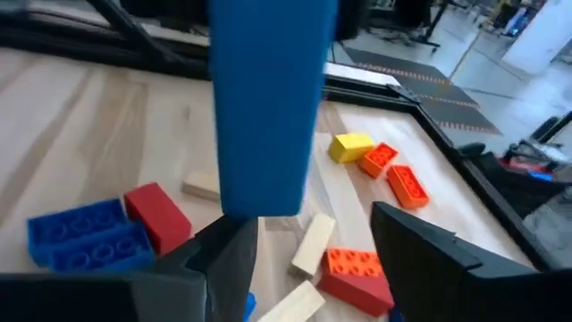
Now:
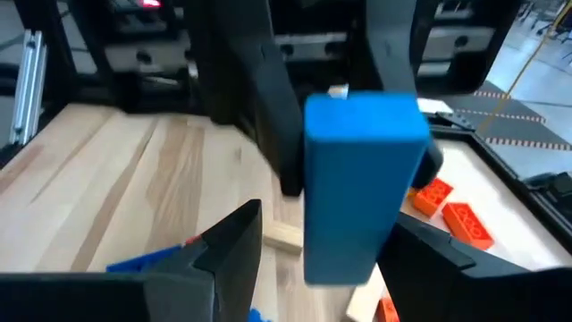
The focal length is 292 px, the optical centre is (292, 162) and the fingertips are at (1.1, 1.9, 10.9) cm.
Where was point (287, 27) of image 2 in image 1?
out of view
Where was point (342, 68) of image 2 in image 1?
out of view
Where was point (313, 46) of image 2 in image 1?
out of view
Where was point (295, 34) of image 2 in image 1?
out of view
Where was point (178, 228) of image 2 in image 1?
[117, 183]
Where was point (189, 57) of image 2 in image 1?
out of view
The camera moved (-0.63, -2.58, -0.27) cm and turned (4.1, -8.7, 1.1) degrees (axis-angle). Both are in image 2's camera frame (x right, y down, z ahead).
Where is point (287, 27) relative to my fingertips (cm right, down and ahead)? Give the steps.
In image 1: out of view, so can't triangulate
Depth ≈ 12.7 cm
Right of the camera = (x - centre x) * depth / focal length = (287 - 292) * 12.7 / 292 = -0.2 cm
Down from the camera = (y - centre y) * depth / focal length = (27 - 162) * 12.7 / 292 = -5.9 cm
From the fingertips = (right, down, depth) - fingertips = (-0.2, -5.9, 12.7) - (1.1, 1.9, 10.9) = (-1.3, -7.8, 1.8) cm
If I closed now, would that point be between the fingertips? no
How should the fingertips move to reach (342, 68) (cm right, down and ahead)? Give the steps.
In image 1: out of view, so can't triangulate
Depth ≈ 13.9 cm
Right of the camera = (x - centre x) * depth / focal length = (342 - 292) * 13.9 / 292 = 2.4 cm
Down from the camera = (y - centre y) * depth / focal length = (68 - 162) * 13.9 / 292 = -4.5 cm
From the fingertips = (right, down, depth) - fingertips = (2.4, -4.5, 13.9) - (1.1, 1.9, 10.9) = (1.3, -6.4, 3.0) cm
If I closed now, would that point be between the fingertips? no
